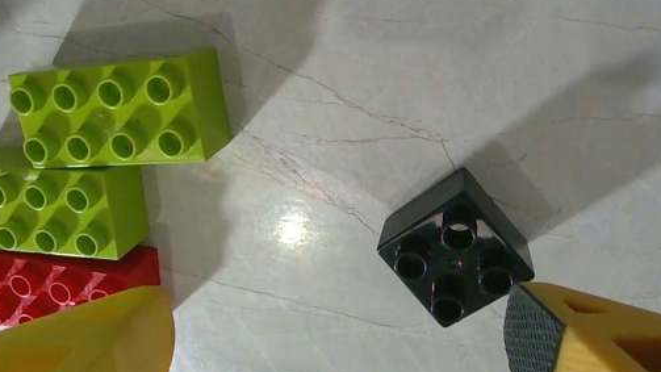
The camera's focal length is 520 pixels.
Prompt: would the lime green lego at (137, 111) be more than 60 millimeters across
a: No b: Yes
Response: a

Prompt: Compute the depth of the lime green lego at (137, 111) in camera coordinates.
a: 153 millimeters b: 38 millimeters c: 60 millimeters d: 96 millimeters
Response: a

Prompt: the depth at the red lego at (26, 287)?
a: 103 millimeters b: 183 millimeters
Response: b

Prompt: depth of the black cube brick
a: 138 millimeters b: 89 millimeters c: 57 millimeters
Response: a

